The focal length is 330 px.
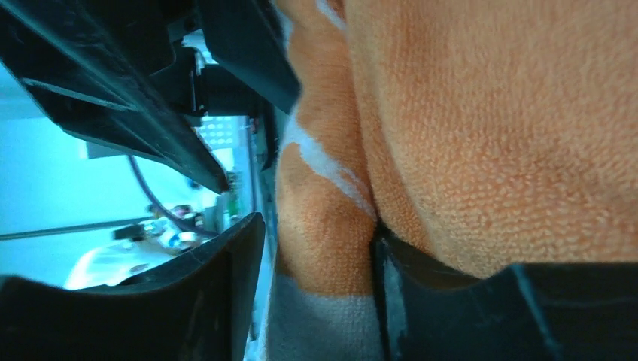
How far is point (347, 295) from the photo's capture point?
0.104 m

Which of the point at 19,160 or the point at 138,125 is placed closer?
the point at 138,125

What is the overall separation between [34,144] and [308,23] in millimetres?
3626

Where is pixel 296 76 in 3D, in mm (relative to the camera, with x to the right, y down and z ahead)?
(-11, -40, 128)

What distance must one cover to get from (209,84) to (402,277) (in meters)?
0.357

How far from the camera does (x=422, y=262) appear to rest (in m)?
0.085

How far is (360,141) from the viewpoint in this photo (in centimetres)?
11.1

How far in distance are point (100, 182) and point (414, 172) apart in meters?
3.420

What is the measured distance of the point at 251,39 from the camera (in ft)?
0.434

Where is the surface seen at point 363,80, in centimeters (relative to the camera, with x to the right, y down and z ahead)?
(1.2, -3.1, 10.4)

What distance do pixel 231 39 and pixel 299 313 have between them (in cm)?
11.5

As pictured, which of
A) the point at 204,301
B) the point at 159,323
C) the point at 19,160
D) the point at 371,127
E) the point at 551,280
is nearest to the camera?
the point at 551,280

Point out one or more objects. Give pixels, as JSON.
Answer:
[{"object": "orange towel", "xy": [496, 113]}]

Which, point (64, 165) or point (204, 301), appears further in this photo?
point (64, 165)

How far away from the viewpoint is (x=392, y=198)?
0.101 m

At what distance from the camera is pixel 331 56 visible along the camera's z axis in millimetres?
114

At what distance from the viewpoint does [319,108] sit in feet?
0.375

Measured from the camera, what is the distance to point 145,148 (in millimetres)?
123
